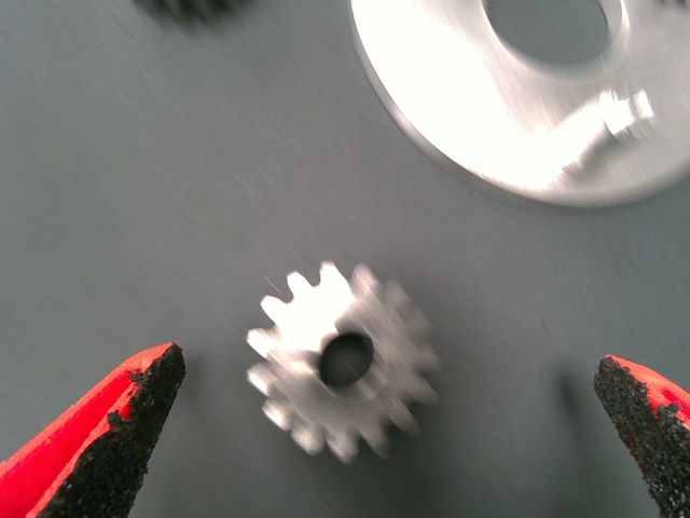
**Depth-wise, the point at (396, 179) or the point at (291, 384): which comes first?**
Looks like the point at (291, 384).

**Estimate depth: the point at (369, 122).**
Looks like 13.1 centimeters.

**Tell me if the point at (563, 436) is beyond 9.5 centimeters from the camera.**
Yep.

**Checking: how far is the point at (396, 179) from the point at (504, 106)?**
Approximately 4.0 centimeters.

